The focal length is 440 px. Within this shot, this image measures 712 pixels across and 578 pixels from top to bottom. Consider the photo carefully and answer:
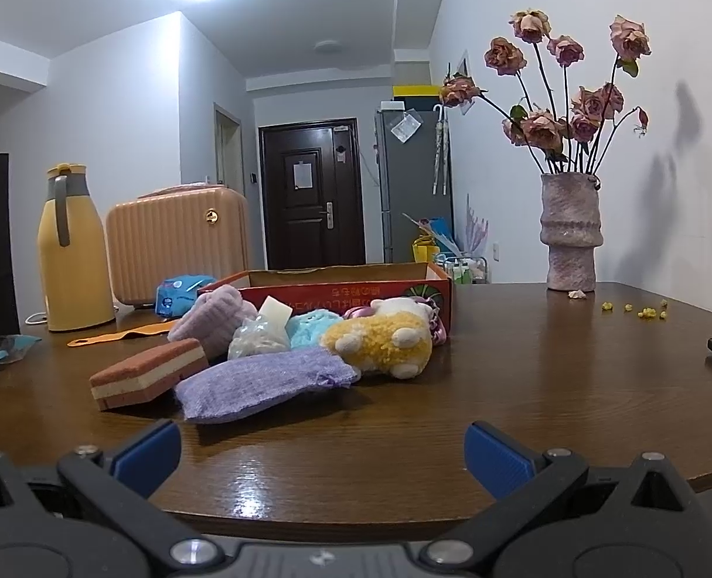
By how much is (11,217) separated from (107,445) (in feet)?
13.35

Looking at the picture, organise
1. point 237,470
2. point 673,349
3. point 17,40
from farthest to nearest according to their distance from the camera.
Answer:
point 17,40 → point 673,349 → point 237,470

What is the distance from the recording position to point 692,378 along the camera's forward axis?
0.33m

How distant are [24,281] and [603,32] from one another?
4262 mm

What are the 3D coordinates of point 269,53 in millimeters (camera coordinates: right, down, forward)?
(-848, -2475, 4012)

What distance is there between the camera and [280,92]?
4.92 meters

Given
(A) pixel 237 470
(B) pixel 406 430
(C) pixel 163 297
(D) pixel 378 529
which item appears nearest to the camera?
(D) pixel 378 529

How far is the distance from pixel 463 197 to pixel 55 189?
2700mm

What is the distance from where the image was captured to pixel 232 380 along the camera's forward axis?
0.32 meters

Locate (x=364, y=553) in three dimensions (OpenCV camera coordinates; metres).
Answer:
(0.002, 0.036, 0.052)

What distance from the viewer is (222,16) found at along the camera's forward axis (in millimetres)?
3030

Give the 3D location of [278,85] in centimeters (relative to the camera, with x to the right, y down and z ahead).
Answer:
(-88.0, -243.3, 471.6)

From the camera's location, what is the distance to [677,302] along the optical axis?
68.0cm

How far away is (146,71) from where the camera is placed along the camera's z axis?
2.83 metres

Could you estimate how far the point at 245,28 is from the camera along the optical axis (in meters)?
3.35

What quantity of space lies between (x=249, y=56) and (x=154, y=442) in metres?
4.73

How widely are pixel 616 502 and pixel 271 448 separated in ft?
0.81

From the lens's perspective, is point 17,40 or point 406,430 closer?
point 406,430

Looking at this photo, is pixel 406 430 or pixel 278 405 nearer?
pixel 406 430

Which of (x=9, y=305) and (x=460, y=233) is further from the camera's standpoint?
(x=460, y=233)

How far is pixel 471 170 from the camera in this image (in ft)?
8.69

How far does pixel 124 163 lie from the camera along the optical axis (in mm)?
2926

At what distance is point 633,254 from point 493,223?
4.462 feet
